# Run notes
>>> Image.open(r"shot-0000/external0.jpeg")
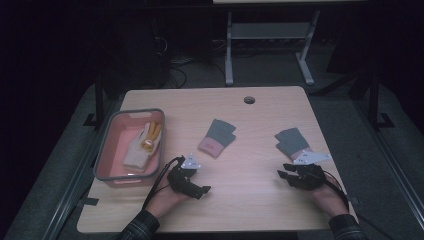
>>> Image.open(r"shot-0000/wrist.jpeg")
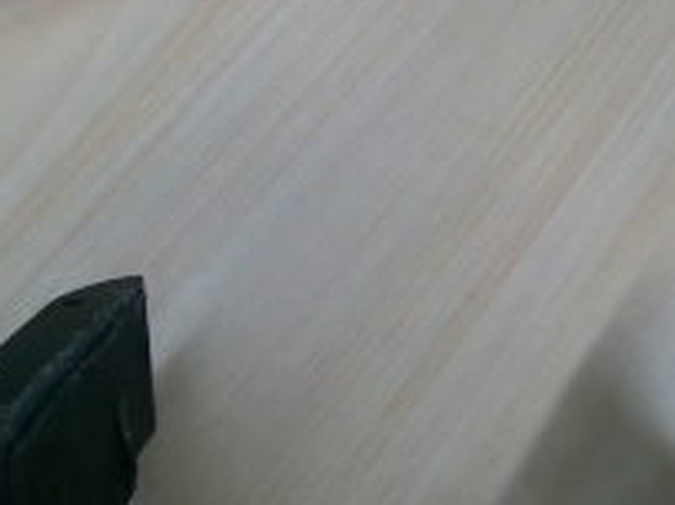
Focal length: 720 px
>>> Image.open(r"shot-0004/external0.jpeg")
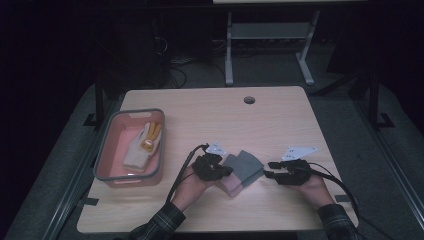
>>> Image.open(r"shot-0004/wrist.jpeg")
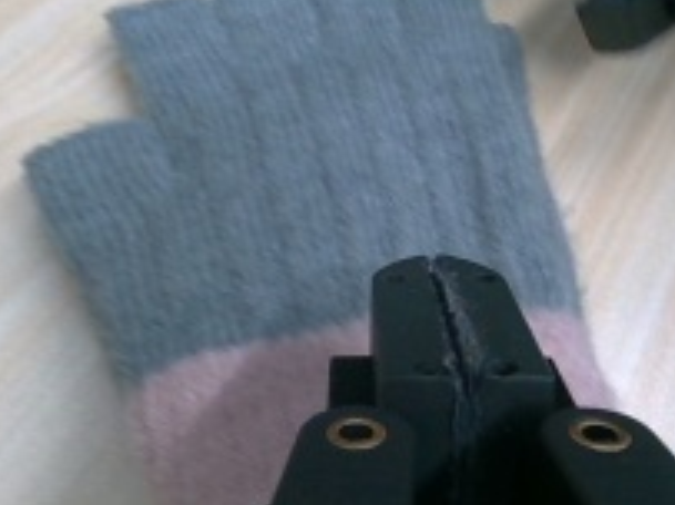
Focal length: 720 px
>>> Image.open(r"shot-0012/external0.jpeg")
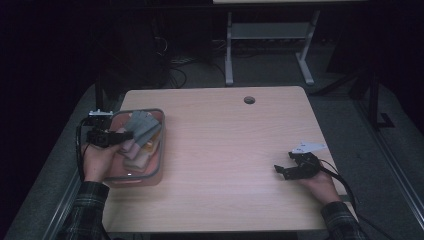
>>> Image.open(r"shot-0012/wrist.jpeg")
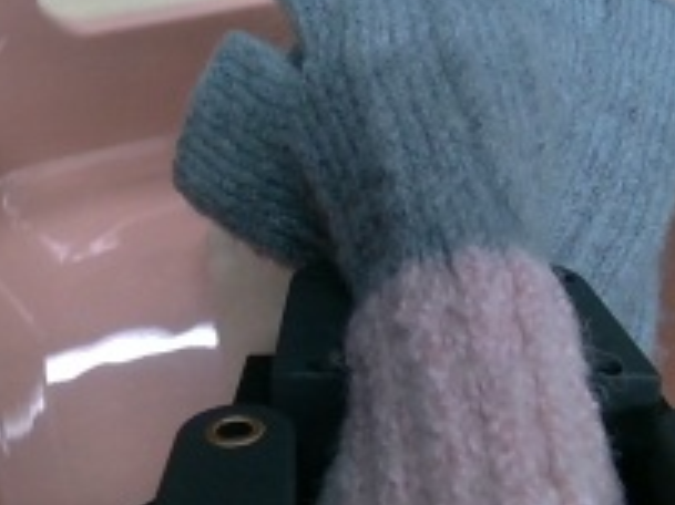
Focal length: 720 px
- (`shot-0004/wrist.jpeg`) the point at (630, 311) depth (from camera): 175 millimetres
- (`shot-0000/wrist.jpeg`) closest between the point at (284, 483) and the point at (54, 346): The point at (54, 346)
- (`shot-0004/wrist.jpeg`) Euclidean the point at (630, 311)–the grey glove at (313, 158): 86 millimetres
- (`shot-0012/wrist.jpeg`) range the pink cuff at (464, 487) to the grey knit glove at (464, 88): 57 millimetres
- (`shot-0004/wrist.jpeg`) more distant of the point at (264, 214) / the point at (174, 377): The point at (264, 214)
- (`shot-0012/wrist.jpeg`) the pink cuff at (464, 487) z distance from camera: 66 millimetres
